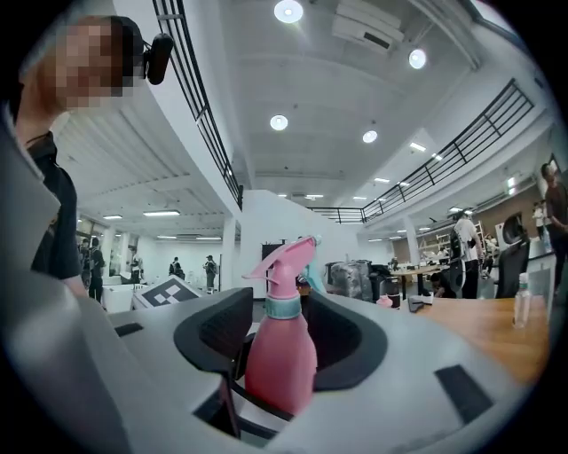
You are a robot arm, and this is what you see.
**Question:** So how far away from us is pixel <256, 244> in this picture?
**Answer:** About 3.46 m

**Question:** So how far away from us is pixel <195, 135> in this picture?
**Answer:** About 1.33 m

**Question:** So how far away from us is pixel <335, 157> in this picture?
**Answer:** About 4.18 m

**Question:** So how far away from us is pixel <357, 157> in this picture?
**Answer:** About 4.09 m

